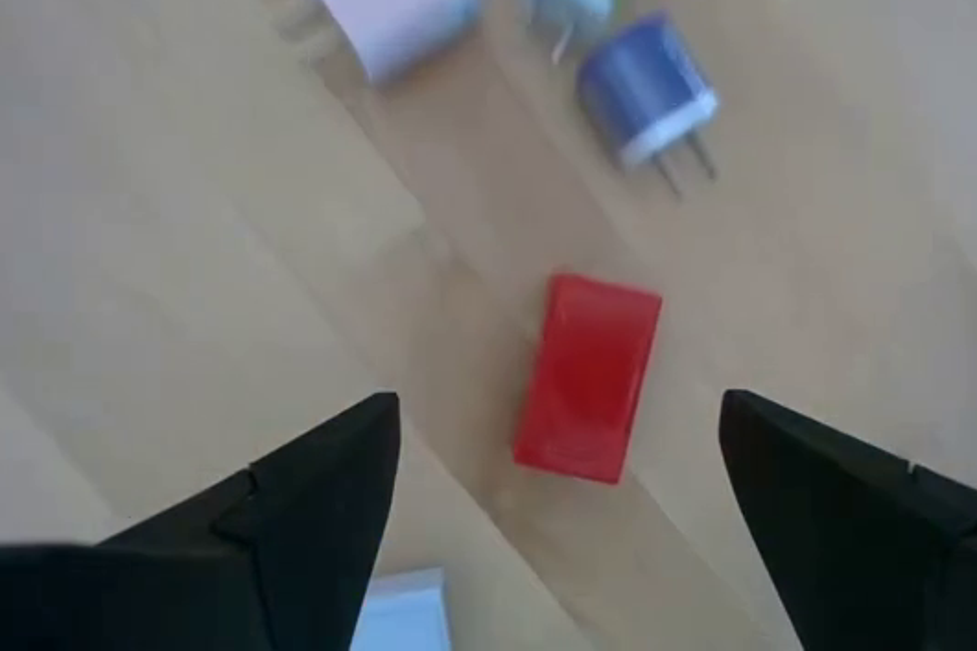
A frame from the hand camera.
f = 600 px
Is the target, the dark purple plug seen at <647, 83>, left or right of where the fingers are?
right
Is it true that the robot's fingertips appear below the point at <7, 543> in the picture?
no
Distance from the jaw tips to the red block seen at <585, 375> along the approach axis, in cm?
7.4 centimeters
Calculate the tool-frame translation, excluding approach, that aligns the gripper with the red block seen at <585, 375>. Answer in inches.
right by 0.5 inches and down by 1.1 inches
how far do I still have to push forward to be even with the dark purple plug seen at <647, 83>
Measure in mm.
90 millimeters
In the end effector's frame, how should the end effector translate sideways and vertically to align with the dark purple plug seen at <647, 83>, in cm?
right by 2.9 centimeters and up by 5.8 centimeters
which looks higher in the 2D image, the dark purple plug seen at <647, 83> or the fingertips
the dark purple plug seen at <647, 83>
